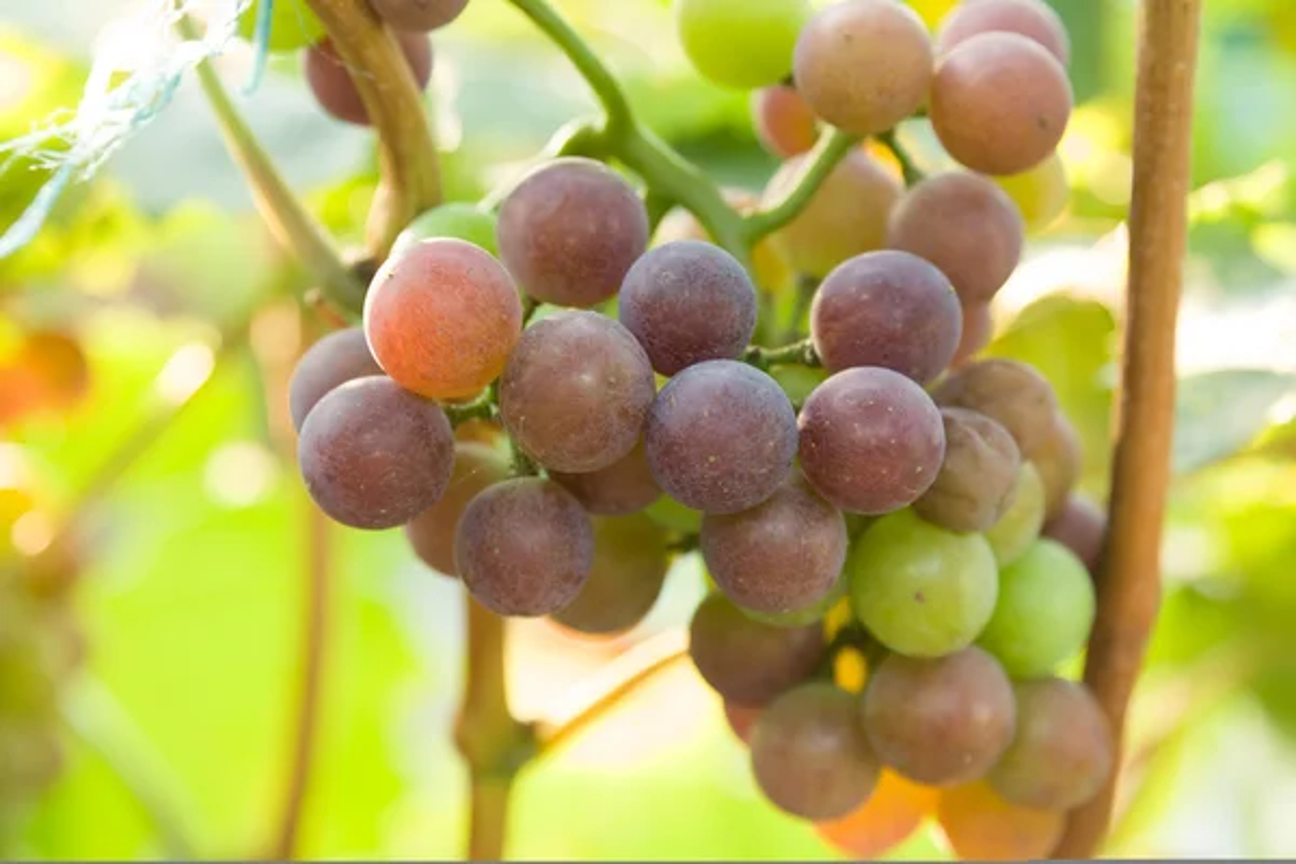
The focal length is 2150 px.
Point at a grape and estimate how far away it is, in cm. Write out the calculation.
Pixel: (443, 318)
Opposite edges: (435, 240), (452, 398)
Span in the image = sqrt((452 - 435)**2 + (398 - 240)**2) = 159 px
Actual span ~ 1.8 cm
Distance from the camera = focal length * actual span / span in the image = 2150 * 1.8 / 159 = 24.3 cm
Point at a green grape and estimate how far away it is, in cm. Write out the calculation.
Pixel: (921, 586)
Opposite edges: (852, 549), (988, 618)
Span in the image = sqrt((988 - 852)**2 + (618 - 549)**2) = 153 px
Actual span ~ 2.1 cm
Distance from the camera = focal length * actual span / span in the image = 2150 * 2.1 / 153 = 29.5 cm
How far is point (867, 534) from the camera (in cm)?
30.0
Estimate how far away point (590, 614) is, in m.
0.31
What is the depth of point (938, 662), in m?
0.30
